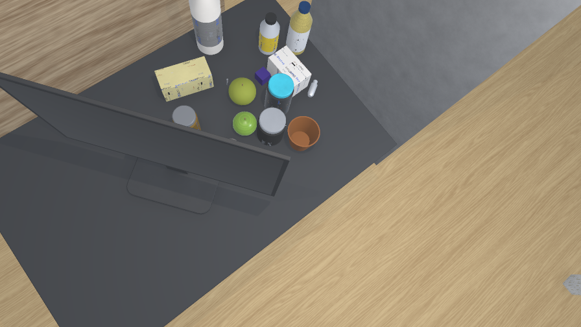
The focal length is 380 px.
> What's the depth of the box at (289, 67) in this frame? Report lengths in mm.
1048
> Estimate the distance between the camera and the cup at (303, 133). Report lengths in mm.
1078
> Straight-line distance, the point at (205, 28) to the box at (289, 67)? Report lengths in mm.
242
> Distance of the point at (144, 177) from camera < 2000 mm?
Yes
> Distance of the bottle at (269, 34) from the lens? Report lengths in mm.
1040
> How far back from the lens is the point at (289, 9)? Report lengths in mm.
2064
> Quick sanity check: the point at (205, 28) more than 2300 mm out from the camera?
No
